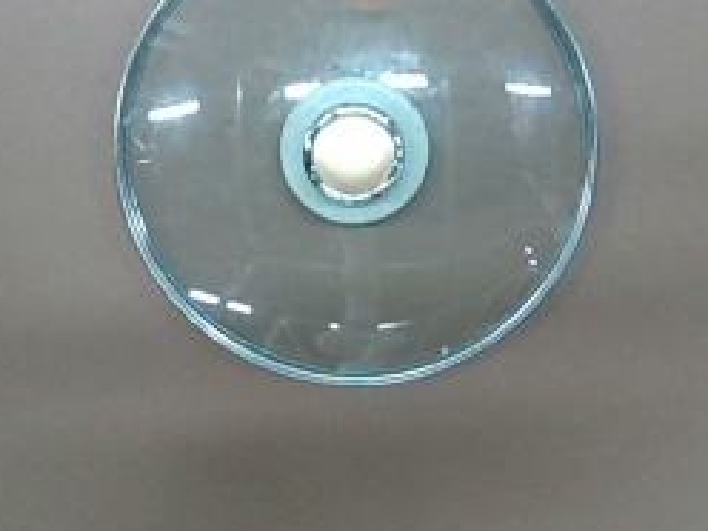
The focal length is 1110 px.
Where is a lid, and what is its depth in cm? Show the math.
Location: (358, 118)
Edges: (118, 144), (595, 144)
Apparent span = 595 - 118 = 477 px
Actual span ≈ 23.6 cm
Depth = focal length · actual span / apparent span = 1110 · 23.6 / 477 = 54.9 cm
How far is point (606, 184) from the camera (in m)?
0.553
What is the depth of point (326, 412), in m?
0.566
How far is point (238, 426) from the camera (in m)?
0.567
